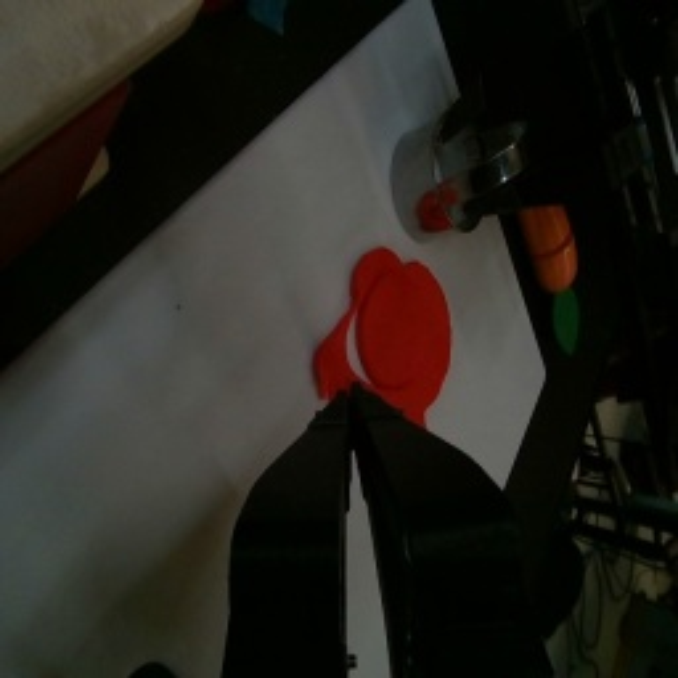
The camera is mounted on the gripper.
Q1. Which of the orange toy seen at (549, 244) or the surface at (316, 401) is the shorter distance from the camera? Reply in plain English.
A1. From the camera's viewpoint, the closer of the orange toy seen at (549, 244) and the surface at (316, 401) is the surface at (316, 401).

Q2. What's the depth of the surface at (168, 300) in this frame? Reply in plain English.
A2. Measured from the camera, the surface at (168, 300) is 17.4 cm away.

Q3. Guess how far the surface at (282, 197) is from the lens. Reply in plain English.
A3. The camera is separated from the surface at (282, 197) by 20.8 cm.

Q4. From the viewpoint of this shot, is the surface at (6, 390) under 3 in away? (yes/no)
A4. no

